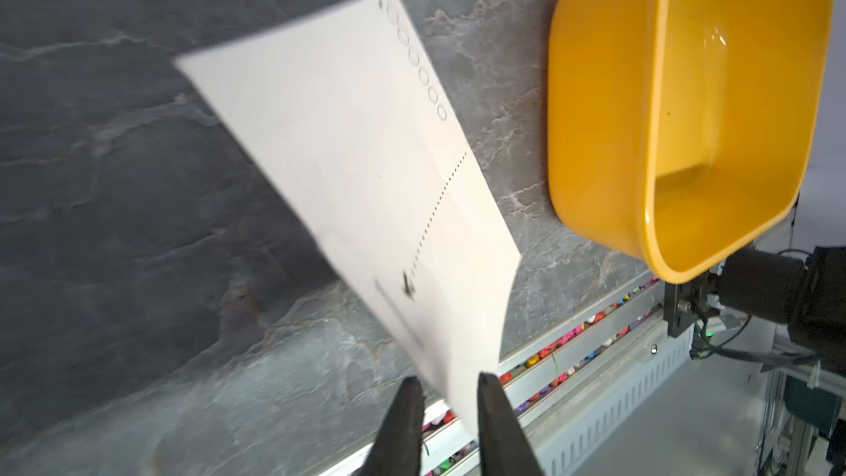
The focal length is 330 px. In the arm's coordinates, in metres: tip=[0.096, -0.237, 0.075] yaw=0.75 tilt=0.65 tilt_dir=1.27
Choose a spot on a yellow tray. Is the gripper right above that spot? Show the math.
Yellow tray: at (689, 35)
Spot straight below the gripper: (367, 311)
Error right in the picture ≈ 0.261 m
Error up in the picture ≈ 0.149 m
Picture right, in the arm's axes = (cos(yaw), sin(yaw)) = (cos(0.75), sin(0.75)) = (0.732, 0.682)
Picture up, in the arm's axes = (-sin(yaw), cos(yaw)) = (-0.682, 0.732)
Move = error right · picture right + error up · picture up = 0.261 · (0.732, 0.682) + 0.149 · (-0.682, 0.732) = (0.089, 0.287) m
New position = tip + move = (0.096, -0.237) + (0.089, 0.287) = (0.185, 0.050) m
Length of the move = √(0.089² + 0.287²) = 0.300 m
Lined up (within 0.02 m)? 0.300 ≥ 0.02, so no
